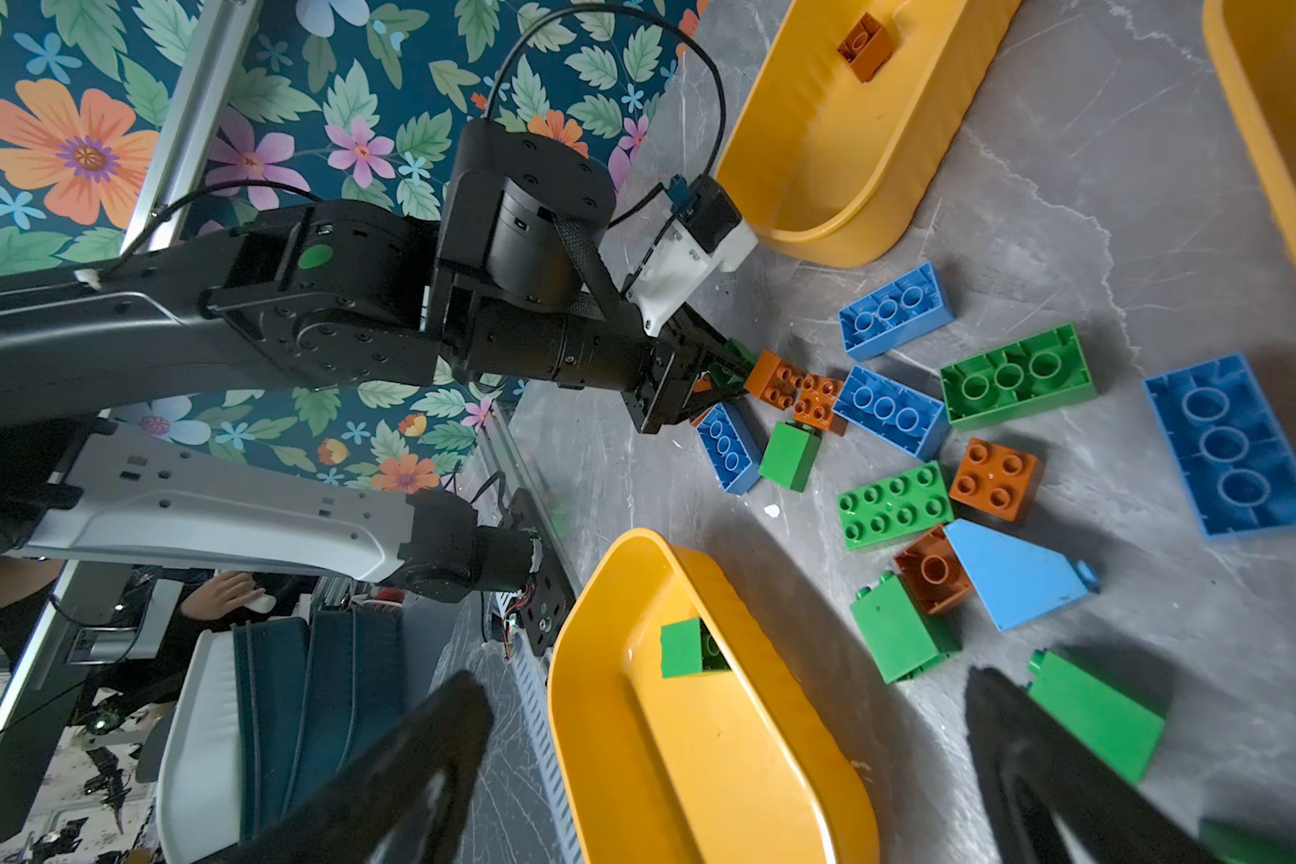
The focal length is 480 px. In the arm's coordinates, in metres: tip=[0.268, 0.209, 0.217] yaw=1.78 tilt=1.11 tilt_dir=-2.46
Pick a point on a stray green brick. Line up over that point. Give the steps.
Stray green brick: pixel (1094, 709)
Going straight down, the gripper lands at: (1002, 677)
Error right in the image ≈ 0.038 m
Error up in the image ≈ -0.010 m
Image right, in the arm's axes = (cos(yaw), sin(yaw)) = (cos(1.78), sin(1.78)) = (-0.208, 0.978)
Image up, in the arm's axes = (-sin(yaw), cos(yaw)) = (-0.978, -0.208)
Move = error right · image right + error up · image up = 0.038 · (-0.208, 0.978) + (-0.010) · (-0.978, -0.208) = (0.002, 0.039) m
Goal = tip + move = (0.268, 0.209) + (0.002, 0.039) = (0.270, 0.248) m
Length of the move = √(0.002² + 0.039²) = 0.039 m
Lined up to begin with (within 0.02 m)? 0.039 ≥ 0.02, so no
